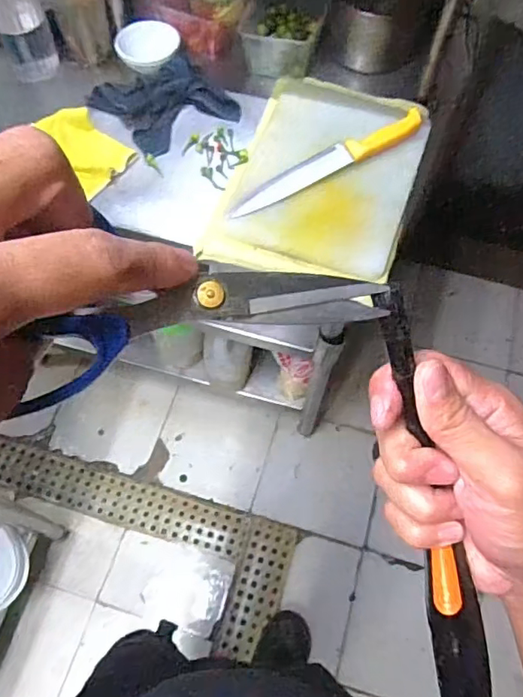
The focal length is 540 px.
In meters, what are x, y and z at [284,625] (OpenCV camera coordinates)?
(0.052, 0.631, 1.235)

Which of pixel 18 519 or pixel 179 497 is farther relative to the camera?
pixel 179 497

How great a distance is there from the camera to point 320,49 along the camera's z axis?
905 mm

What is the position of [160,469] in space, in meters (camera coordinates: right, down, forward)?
(-0.268, 0.320, 1.436)

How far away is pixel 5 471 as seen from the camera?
1.408 metres

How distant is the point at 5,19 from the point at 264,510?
3.767 ft

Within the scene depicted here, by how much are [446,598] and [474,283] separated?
164.6cm

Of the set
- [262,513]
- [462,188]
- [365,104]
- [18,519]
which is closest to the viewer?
[365,104]

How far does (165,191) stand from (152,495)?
89.2 cm

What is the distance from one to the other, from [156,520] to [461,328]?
3.720 feet

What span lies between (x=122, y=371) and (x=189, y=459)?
0.321m

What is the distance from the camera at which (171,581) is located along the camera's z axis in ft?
4.365

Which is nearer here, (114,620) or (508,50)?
(114,620)

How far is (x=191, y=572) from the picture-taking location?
1.341 m

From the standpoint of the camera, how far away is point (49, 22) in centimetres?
82.8

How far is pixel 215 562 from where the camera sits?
135.3cm

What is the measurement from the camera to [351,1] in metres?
0.851

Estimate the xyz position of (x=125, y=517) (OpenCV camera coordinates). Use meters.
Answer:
(-0.347, 0.429, 1.378)

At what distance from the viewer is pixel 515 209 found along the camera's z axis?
1.735 metres

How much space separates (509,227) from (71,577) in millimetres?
1658

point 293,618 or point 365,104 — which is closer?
point 365,104

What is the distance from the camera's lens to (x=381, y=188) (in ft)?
2.442

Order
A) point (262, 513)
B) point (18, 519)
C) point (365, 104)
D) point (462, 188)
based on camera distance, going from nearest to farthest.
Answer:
point (365, 104)
point (18, 519)
point (262, 513)
point (462, 188)
